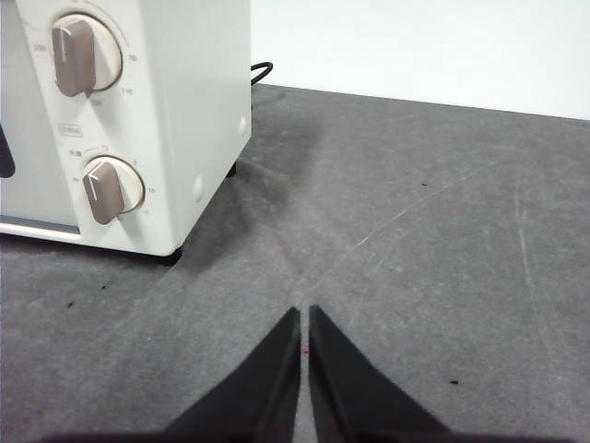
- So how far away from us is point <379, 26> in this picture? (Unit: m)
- Approximately 0.613 m.
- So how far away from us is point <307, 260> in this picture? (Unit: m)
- Approximately 0.322 m.
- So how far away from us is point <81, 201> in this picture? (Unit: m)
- Approximately 0.256 m.
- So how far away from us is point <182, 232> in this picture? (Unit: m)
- Approximately 0.279 m.
